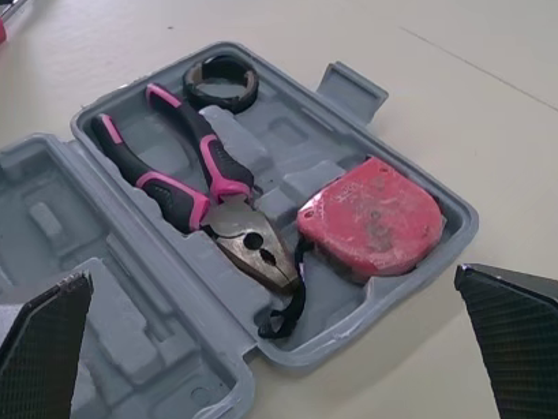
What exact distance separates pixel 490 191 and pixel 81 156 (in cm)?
22.0

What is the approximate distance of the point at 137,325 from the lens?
220 mm

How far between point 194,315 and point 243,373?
0.033m

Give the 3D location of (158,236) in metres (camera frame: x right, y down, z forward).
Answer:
(-0.057, 0.013, 0.248)

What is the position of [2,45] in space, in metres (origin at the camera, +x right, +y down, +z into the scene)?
(-0.210, -0.125, 0.394)

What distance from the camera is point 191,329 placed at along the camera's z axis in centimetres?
22.0

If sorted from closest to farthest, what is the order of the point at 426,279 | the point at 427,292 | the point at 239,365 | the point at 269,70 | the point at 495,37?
the point at 239,365
the point at 426,279
the point at 427,292
the point at 269,70
the point at 495,37

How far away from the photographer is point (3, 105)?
13.61 inches

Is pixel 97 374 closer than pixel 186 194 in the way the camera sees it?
Yes

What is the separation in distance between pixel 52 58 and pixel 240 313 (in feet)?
0.879

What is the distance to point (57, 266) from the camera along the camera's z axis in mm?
246

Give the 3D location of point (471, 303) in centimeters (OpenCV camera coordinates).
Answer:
(3.5, 1.7, 10.1)

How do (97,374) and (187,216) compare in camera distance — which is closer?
(97,374)

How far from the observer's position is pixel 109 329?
21.9 cm

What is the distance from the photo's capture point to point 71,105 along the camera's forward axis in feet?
1.130

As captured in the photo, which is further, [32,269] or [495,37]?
[495,37]

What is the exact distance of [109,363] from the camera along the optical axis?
214 millimetres

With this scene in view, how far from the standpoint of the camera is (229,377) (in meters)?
0.207

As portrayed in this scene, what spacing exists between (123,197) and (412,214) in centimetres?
13.9

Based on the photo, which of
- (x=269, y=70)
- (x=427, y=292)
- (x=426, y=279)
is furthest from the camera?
(x=269, y=70)

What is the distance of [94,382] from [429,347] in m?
0.142

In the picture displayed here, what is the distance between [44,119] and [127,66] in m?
0.072

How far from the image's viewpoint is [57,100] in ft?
1.145
